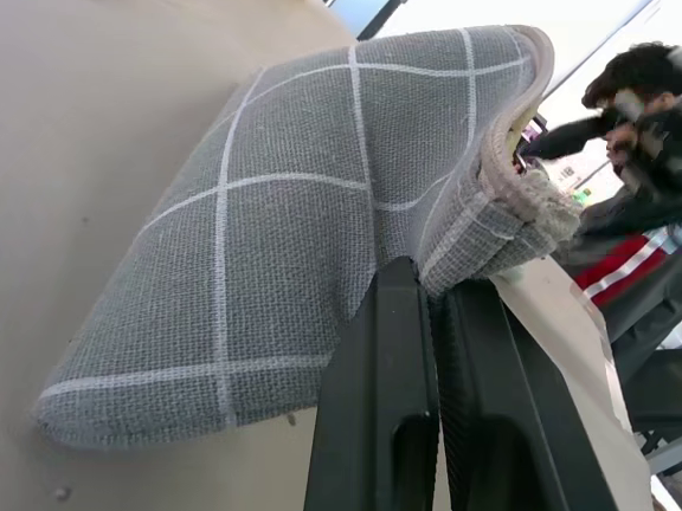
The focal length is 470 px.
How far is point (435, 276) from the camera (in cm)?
7.5
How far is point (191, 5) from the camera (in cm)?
28.4
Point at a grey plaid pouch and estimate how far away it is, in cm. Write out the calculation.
Location: (320, 247)
Edge pixels: (37, 400), (553, 66)
Span in the image = √((553 - 37)² + (400 - 66)²) = 615 px
True span ≈ 13.2 cm
Distance from the camera = focal length × true span / span in the image = 470 × 13.2 / 615 = 10.1 cm
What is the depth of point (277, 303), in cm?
9.0
